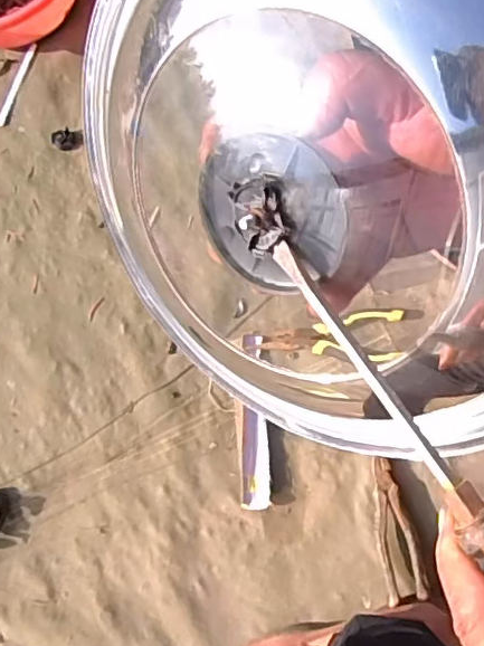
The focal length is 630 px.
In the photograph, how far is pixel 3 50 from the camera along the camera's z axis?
0.918m

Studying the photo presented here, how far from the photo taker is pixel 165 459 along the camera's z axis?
770mm

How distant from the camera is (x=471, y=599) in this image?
0.711 ft

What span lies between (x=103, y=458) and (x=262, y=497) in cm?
19.8

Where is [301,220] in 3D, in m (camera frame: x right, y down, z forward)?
(0.025, -0.042, 0.248)

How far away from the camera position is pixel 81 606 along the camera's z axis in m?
0.754

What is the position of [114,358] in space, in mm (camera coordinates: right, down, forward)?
(-154, 40, 806)

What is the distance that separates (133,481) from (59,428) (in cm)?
11.3

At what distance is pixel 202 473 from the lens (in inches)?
30.05

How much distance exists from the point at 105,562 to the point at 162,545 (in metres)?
0.067

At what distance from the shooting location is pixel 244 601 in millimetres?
731

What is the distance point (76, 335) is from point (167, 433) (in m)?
0.171

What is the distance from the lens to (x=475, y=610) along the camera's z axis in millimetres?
213

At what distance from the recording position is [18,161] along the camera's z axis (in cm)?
87.4

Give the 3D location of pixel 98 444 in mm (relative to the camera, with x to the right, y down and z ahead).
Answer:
(-168, 143, 789)

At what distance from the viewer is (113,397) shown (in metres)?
0.799

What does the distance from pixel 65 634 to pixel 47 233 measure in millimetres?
481
